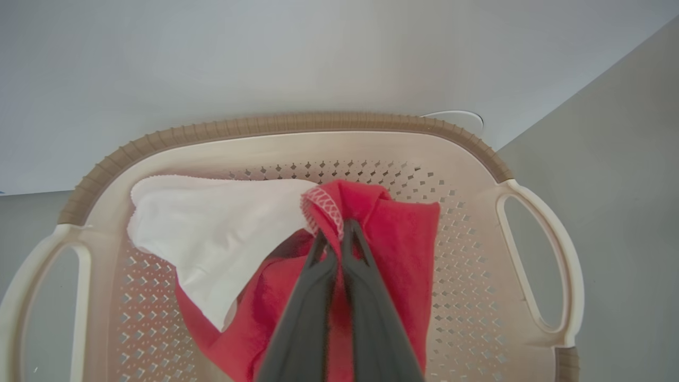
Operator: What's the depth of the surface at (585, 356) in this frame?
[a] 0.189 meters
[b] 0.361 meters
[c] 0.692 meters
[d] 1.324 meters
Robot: [b]
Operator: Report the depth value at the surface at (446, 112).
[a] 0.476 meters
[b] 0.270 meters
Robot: [b]
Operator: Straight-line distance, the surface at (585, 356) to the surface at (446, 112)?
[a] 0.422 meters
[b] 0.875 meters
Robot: [a]
